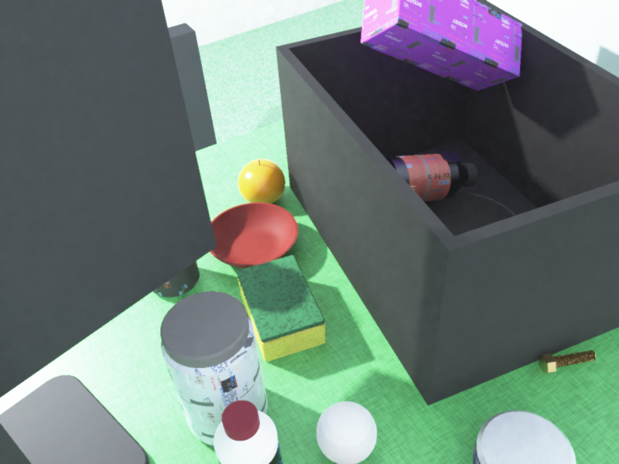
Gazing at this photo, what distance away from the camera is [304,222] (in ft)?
2.730

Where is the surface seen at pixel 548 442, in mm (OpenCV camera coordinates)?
(214, 189, 539)

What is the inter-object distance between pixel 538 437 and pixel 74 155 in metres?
0.463

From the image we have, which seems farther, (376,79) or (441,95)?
(441,95)

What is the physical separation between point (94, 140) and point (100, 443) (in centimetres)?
30.9

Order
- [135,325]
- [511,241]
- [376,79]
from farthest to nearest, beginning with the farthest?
[376,79] > [135,325] > [511,241]

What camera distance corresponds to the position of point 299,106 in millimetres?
723

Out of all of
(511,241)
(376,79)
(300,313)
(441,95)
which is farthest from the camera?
(441,95)

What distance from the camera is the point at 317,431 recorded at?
1.831 ft

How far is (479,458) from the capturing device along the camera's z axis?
53.6 centimetres

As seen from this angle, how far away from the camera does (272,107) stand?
9.126 feet

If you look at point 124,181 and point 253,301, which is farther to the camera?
point 253,301

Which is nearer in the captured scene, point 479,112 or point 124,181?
point 124,181

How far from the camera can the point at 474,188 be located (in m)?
0.861

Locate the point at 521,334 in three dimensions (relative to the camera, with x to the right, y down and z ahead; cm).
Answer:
(20.8, 10.1, 59.4)

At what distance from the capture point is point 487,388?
2.045ft

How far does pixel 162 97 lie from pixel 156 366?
0.317m

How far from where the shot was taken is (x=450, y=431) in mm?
590

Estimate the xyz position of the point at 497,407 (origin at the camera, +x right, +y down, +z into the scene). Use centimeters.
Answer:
(18.9, 17.7, 60.6)

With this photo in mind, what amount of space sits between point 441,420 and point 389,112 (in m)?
0.444

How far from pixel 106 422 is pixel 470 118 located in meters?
0.652

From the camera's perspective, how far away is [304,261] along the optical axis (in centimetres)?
77.6

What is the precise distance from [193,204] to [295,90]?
22.5 cm
